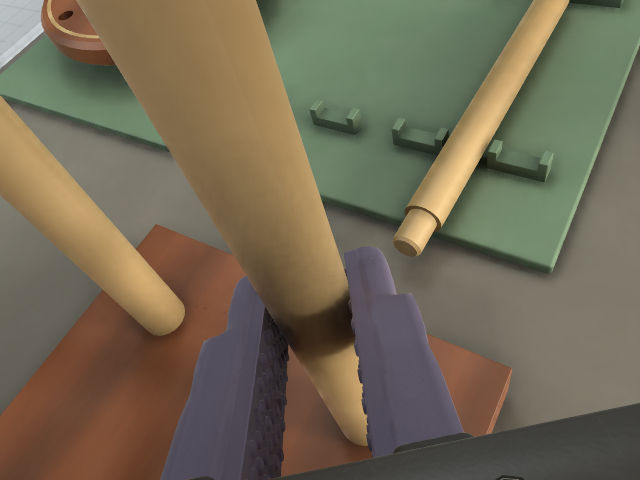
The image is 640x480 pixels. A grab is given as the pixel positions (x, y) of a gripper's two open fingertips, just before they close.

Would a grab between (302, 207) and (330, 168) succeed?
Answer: No

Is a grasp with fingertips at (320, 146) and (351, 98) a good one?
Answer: Yes

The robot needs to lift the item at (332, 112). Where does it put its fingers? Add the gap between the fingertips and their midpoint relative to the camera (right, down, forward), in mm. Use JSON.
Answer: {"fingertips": [[324, 139], [348, 105]], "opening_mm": 32, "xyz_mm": [11, -76, 344]}

